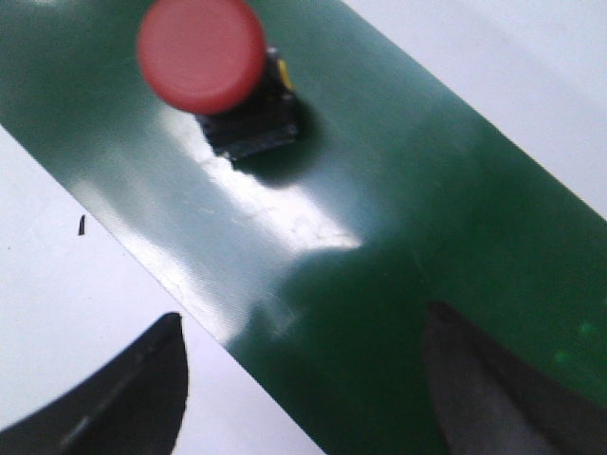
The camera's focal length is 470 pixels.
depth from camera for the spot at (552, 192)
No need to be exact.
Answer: 19 cm
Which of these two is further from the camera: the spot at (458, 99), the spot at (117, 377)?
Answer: the spot at (458, 99)
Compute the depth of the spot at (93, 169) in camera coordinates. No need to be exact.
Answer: 21 cm
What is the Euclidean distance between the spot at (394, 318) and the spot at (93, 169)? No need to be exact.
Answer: 15 cm
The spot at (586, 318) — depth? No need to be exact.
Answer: 19 cm
